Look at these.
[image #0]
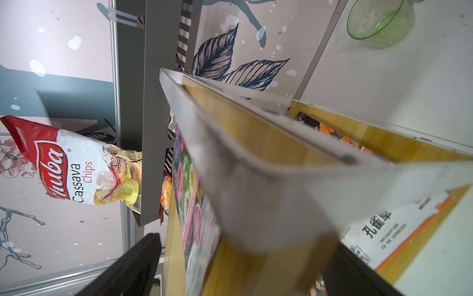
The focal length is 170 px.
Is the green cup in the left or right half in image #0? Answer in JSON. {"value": "right"}
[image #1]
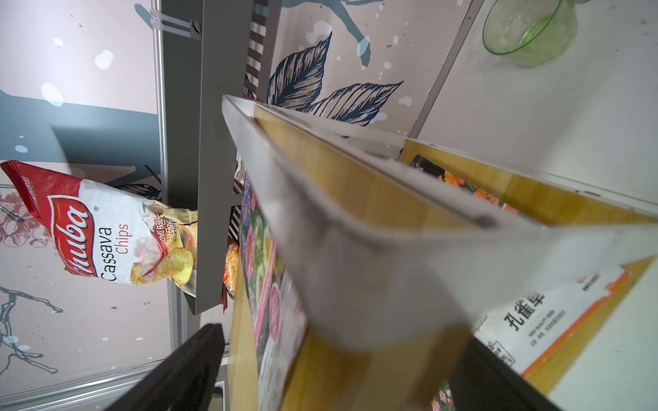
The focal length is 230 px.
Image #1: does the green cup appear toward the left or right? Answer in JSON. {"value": "right"}
